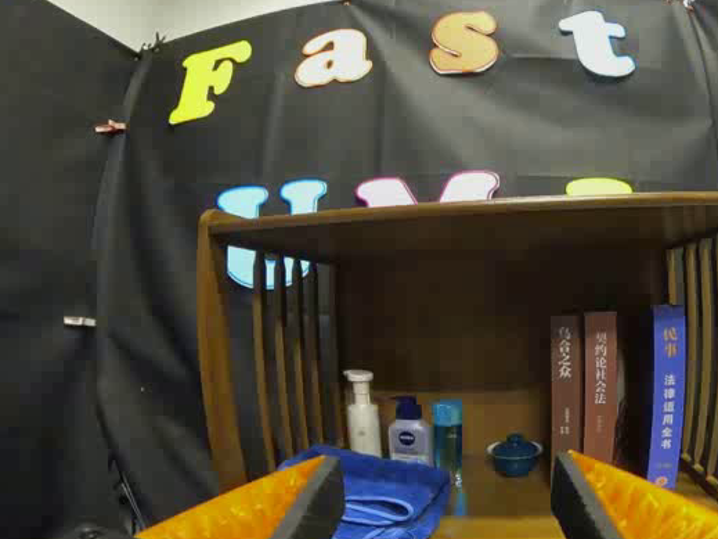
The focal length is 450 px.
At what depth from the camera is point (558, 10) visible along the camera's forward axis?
0.97 metres

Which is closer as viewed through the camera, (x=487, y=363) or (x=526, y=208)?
(x=526, y=208)

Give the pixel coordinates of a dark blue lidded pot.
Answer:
(513, 453)

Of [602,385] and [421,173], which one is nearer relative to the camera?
[602,385]

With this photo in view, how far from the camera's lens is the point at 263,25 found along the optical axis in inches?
48.86

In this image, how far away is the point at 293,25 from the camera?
1.20 metres

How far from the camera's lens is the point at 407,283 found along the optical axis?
0.76 metres

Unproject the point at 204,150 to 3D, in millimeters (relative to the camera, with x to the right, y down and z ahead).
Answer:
(-475, -399, 1261)

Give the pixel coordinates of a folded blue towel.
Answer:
[381,500]

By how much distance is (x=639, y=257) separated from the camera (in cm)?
64.4

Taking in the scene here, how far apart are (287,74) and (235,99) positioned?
17.8cm

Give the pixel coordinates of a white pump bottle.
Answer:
(361, 413)

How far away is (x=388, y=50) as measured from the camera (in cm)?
108.4

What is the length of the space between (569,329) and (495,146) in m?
0.65

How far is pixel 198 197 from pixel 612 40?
1254 mm

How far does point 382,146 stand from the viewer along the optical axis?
1.08m

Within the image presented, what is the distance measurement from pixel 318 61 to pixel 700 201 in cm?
110.6

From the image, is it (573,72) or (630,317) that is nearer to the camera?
(630,317)

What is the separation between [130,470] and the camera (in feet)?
4.05

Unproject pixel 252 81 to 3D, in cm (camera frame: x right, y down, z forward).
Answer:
(-34.3, -63.5, 122.8)
